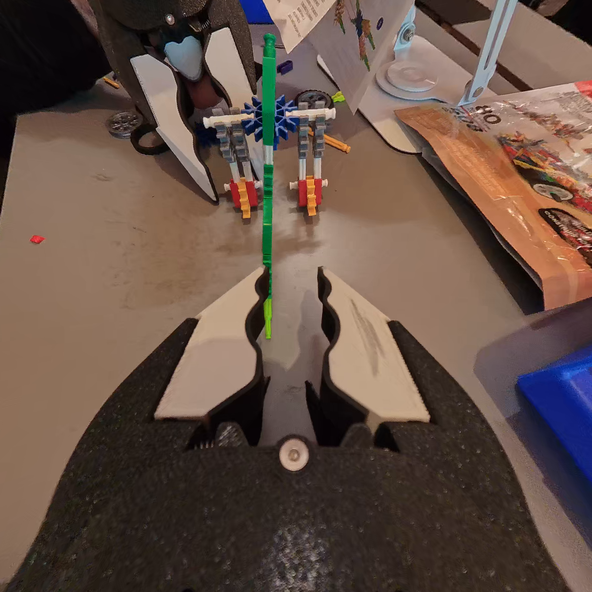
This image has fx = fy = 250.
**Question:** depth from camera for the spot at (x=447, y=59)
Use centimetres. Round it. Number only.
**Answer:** 33

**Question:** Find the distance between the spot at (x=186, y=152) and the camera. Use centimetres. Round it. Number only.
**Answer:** 20

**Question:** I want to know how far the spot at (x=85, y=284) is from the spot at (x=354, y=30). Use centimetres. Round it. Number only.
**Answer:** 32

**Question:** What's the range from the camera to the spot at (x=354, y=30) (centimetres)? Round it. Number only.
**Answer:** 23

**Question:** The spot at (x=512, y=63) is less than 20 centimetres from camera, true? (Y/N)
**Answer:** N

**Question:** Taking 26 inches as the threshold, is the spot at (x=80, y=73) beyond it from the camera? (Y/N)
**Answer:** N

